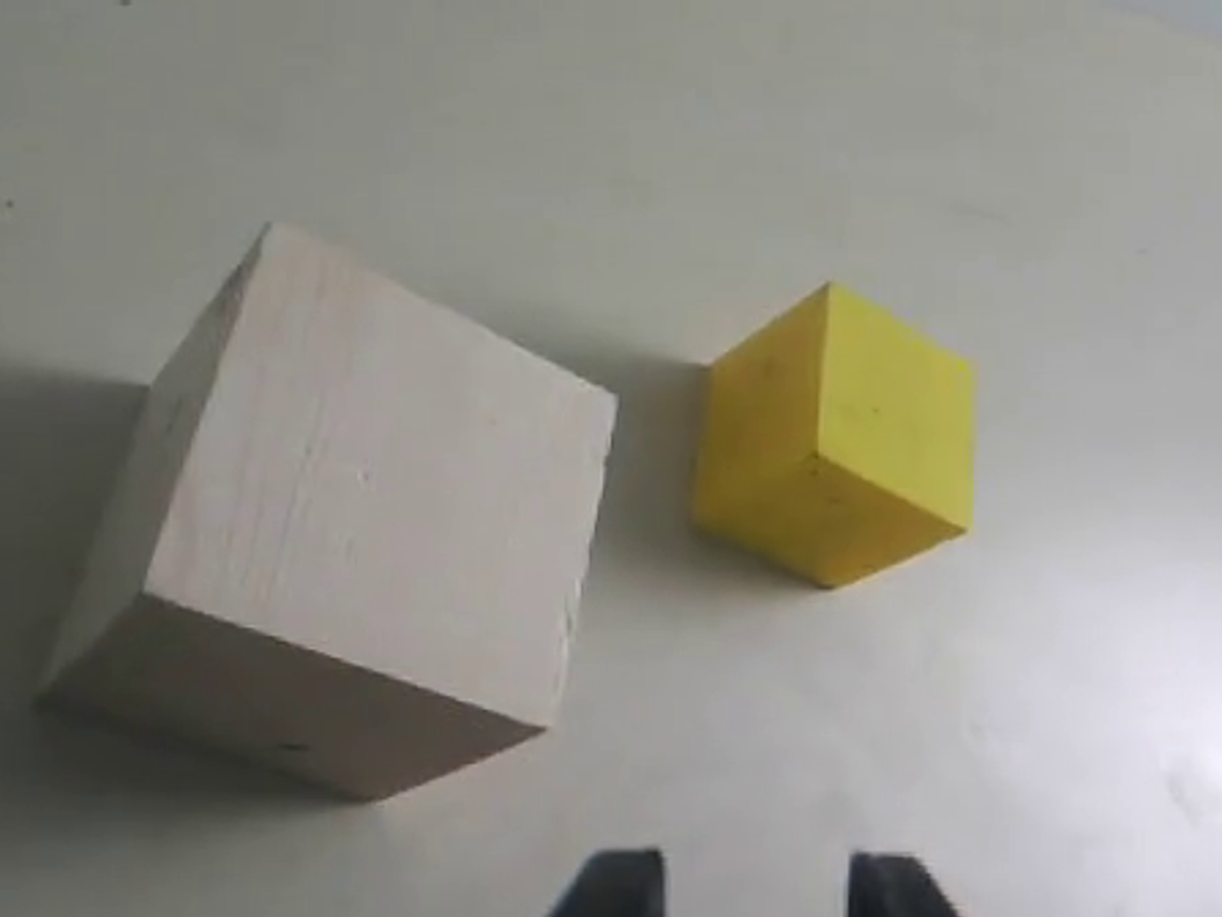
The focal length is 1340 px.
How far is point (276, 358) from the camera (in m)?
0.250
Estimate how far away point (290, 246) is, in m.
0.257
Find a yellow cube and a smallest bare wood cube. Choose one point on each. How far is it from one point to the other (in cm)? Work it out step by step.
Yellow cube: at (836, 443), depth ≈ 36.7 cm
Smallest bare wood cube: at (328, 593), depth ≈ 24.3 cm
Offset across the image ≈ 10.7 cm
Depth offset = 36.7 - 24.3 = 12.4 cm
Total distance = sqrt(offset across the image^2 + depth offset^2) = sqrt(10.7^2 + 12.4^2) = 16.4 cm
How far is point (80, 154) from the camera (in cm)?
32.1
